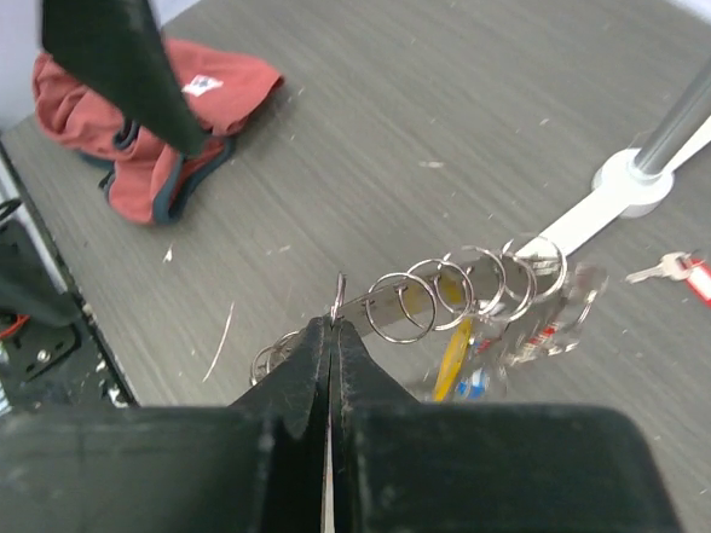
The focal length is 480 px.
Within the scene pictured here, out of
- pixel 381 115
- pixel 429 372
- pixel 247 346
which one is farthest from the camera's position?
pixel 381 115

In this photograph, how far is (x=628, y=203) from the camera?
42.0 centimetres

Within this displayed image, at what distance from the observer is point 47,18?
17.4cm

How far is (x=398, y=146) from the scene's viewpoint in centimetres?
50.8

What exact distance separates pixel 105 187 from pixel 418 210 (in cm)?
36.2

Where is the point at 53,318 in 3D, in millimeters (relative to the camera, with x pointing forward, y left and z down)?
(471, 309, 53)

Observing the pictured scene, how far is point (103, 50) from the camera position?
0.580 ft

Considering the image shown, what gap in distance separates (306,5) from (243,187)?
27.8 centimetres

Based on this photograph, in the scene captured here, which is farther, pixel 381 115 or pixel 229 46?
pixel 229 46

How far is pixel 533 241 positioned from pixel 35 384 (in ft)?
1.629

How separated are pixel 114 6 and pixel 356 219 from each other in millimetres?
333

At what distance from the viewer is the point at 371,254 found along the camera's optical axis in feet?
1.521

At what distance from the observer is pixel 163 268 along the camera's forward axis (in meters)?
0.491

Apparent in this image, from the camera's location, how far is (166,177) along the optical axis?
0.494 m

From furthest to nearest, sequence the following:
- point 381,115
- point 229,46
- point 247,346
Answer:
point 229,46 → point 381,115 → point 247,346

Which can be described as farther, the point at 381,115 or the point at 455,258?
the point at 381,115

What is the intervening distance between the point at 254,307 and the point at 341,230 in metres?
0.115

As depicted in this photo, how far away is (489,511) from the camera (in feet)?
0.099

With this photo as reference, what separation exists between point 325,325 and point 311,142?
424 mm

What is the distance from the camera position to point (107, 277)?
497 millimetres

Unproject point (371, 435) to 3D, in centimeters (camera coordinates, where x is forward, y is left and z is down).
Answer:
(3.4, -0.1, 1.2)

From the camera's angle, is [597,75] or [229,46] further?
[229,46]

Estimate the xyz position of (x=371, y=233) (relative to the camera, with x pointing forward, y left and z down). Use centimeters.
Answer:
(47.2, -1.6, -3.2)
